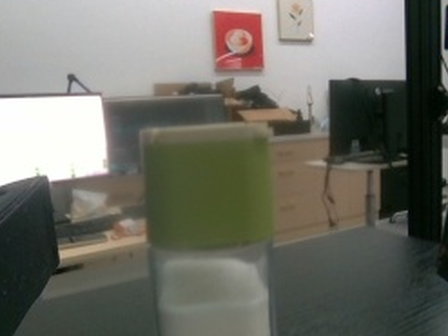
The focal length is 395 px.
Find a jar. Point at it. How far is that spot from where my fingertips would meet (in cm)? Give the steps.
Where the fingertips would meet: at (238, 188), depth ~ 11.4 cm
Jar: at (211, 244), depth ~ 17.1 cm
Ahead = object depth - fingertip depth = 17.1 - 11.4 = 5.7 cm
Right of the fingertips ~ -0.7 cm
Down from the fingertips ~ 2.8 cm
Total distance = sqrt(ahead**2 + right**2 + down**2) = sqrt(5.7**2 + (-0.7)**2 + 2.8**2) = 6.4 cm
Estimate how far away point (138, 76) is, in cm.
305.5
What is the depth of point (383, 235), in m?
0.411
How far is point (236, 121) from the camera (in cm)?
304.2
